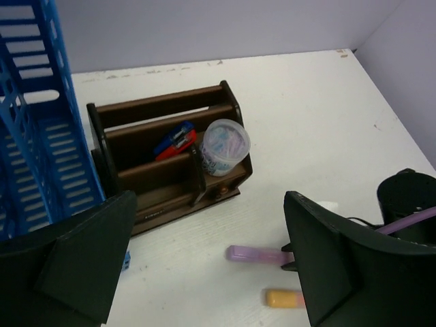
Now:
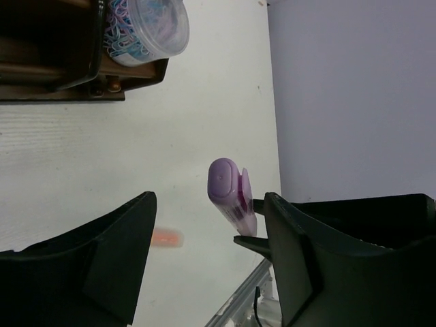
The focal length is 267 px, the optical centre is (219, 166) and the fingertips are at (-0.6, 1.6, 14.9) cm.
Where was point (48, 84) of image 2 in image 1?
[189, 203]
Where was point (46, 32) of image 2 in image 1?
[180, 175]
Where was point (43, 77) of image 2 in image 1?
[185, 200]
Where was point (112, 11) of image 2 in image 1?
[201, 152]
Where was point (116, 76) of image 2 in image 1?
[222, 183]
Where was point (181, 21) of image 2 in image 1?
[243, 134]
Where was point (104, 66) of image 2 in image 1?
[209, 182]
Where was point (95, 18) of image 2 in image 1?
[193, 160]
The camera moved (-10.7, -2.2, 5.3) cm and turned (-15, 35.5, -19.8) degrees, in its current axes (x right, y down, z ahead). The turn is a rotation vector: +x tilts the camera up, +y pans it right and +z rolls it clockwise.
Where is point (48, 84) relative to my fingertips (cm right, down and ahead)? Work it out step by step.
In image 1: (189, 203)
Lens distortion: small
With the camera's turn undone = (189, 203) rotated by (15, -35.5, 19.8) degrees = (-20, 79)
Shift in x = -20 − 48 = -68 px
Pixels from centre = -20 − 219 = -239 px
Depth = (focal length × move right − pixels from centre × move ahead) ÷ shift = (267 × (-10.7) − (-239) × 5.3) ÷ (-68) = (-2856.9 − (-1266.7)) ÷ (-68) = -1590.2 ÷ (-68) = 23.4 cm
Right of the camera ≈ -15.3 cm
Down from the camera ≈ -7.3 cm
Offset = (right, down, depth) − fingertips = (-15.3, -7.3, 23.4) − (-0.6, 1.6, 14.9) = (-14.7, -8.9, 8.5) cm
Would closing now pinch that exact spot? no
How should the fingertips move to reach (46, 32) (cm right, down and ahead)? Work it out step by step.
In image 1: (180, 175)
Lens distortion: small
With the camera's turn undone = (180, 175) rotated by (15, -35.5, 19.8) degrees = (-26, 35)
Shift in x = -26 − 46 = -72 px
Pixels from centre = -26 − 219 = -245 px
Depth = (focal length × move right − pixels from centre × move ahead) ÷ shift = (267 × (-10.7) − (-245) × 5.3) ÷ (-72) = (-2856.9 − (-1298.5)) ÷ (-72) = -1558.4 ÷ (-72) = 21.6 cm
Right of the camera ≈ -14.2 cm
Down from the camera ≈ -11.0 cm
Offset = (right, down, depth) − fingertips = (-14.2, -11.0, 21.6) − (-0.6, 1.6, 14.9) = (-13.6, -12.6, 6.7) cm
Would closing now pinch that exact spot? no
